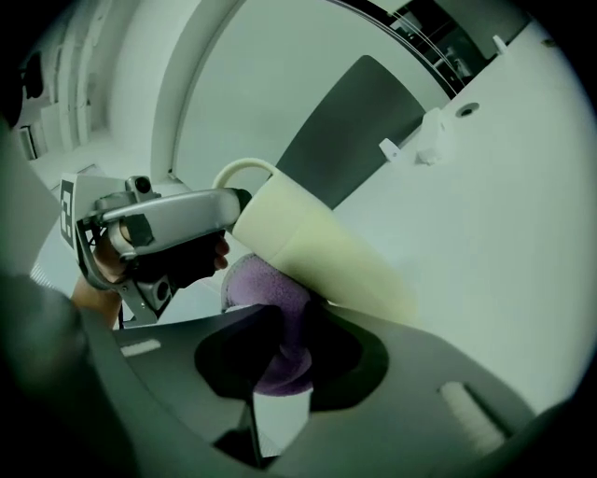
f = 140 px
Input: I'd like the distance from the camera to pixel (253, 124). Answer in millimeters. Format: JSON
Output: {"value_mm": 531}
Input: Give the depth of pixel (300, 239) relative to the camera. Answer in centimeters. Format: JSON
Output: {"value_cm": 8}
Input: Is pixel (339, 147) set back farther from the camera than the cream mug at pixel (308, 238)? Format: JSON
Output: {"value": true}
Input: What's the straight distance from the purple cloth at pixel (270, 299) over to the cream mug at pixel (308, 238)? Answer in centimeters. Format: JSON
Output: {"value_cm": 5}
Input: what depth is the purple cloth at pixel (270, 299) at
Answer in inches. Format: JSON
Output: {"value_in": 4}
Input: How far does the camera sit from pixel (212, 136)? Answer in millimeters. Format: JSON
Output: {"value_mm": 595}
